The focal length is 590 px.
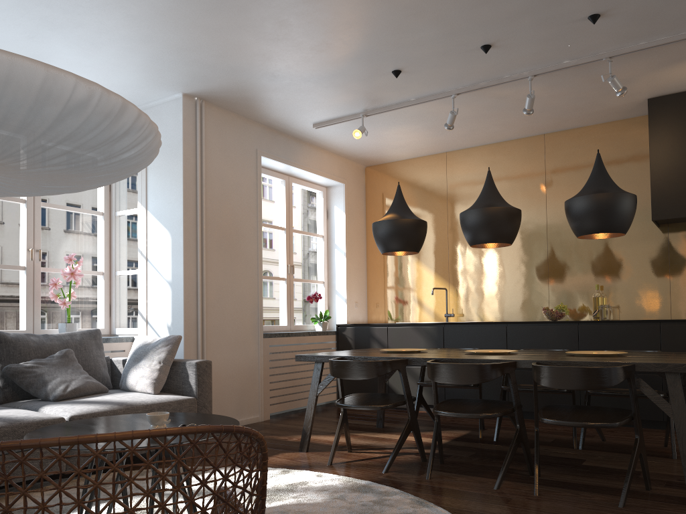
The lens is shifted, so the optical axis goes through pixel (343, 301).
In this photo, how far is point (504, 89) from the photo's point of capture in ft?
15.9

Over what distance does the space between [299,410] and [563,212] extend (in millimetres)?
3332

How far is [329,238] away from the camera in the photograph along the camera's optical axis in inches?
271

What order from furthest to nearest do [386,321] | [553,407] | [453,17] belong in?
1. [386,321]
2. [453,17]
3. [553,407]

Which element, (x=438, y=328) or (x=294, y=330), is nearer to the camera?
(x=438, y=328)

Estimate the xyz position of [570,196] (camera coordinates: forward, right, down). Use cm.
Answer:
(586, 225, -104)

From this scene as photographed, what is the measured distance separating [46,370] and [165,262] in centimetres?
137

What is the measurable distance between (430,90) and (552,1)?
1432 millimetres

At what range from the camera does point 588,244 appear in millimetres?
5759

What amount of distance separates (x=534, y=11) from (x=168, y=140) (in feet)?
9.67

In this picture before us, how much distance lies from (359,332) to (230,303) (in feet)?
5.49

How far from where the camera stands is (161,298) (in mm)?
4912

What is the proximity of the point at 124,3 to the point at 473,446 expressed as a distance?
3651mm

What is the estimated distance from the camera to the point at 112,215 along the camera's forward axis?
5.29 meters

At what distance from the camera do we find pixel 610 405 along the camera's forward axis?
16.3ft

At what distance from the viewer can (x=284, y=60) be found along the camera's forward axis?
4.25 meters

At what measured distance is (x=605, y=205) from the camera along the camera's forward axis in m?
3.46

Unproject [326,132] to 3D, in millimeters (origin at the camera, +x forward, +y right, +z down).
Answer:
(5857, -162, -1676)

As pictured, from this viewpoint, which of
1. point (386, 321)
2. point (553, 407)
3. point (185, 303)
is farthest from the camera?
point (386, 321)

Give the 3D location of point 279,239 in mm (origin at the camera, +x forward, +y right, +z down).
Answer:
(29127, -3113, -3063)

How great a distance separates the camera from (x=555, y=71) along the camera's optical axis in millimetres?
4431

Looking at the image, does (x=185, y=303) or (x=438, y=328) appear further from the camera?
(x=438, y=328)

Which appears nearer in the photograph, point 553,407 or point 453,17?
point 553,407
